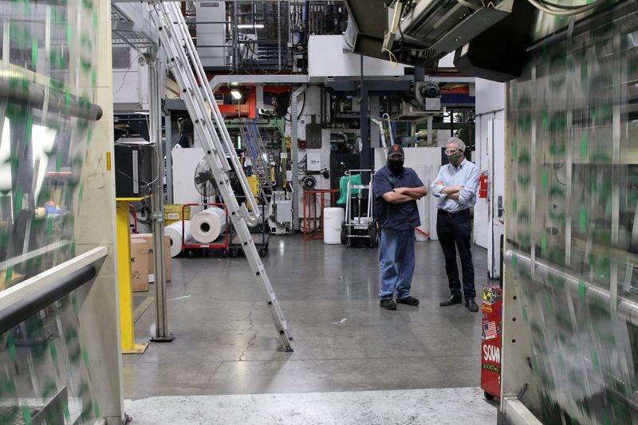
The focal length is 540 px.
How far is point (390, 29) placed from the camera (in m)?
2.76

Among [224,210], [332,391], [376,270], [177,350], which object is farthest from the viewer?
[224,210]

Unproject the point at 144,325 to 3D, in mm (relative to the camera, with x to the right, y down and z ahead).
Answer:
(-1621, 1053, 5027)

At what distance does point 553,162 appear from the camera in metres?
2.15

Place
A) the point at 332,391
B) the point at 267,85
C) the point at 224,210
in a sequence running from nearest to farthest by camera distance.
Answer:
the point at 332,391, the point at 224,210, the point at 267,85

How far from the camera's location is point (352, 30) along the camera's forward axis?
25.5 feet

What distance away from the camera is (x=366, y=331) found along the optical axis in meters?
4.76

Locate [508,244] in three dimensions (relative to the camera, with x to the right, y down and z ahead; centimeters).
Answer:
(93, 16, 264)

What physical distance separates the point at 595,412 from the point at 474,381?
1.75 meters

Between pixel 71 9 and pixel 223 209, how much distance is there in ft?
25.0

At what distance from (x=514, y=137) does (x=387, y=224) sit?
2859 millimetres

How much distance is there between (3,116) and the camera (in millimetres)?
1550

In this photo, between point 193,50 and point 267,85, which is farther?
point 267,85

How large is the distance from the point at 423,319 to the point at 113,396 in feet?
10.4

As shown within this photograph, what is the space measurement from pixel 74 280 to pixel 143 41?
299cm

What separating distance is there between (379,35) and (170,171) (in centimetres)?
837

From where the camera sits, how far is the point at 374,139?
34.9ft

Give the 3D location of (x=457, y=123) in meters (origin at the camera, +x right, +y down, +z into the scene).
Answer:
(4.03, -2.60, 15.73)

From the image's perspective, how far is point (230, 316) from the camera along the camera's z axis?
527 centimetres

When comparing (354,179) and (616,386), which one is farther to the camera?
(354,179)

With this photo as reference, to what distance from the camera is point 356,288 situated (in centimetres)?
643

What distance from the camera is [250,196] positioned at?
14.4ft

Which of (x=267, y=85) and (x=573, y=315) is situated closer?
(x=573, y=315)
